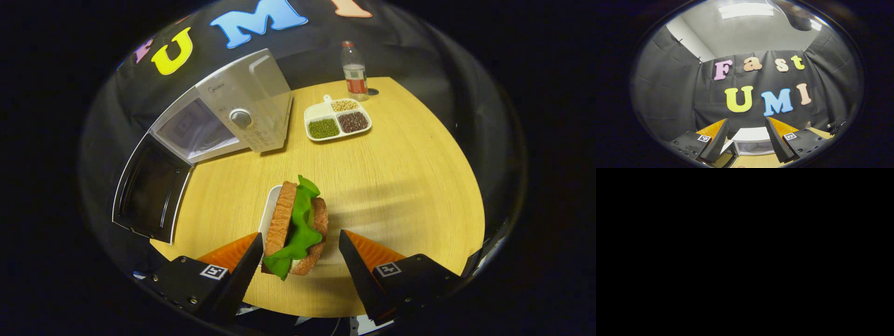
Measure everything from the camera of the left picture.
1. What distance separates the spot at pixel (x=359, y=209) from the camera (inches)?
8.6
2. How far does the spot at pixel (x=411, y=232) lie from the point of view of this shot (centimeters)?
16.3
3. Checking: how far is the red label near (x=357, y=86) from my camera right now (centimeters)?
31.0
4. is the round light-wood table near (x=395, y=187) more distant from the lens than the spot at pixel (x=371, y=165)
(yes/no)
no
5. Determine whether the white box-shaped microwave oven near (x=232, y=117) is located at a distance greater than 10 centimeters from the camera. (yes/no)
yes
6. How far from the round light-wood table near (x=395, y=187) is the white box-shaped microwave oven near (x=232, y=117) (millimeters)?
324
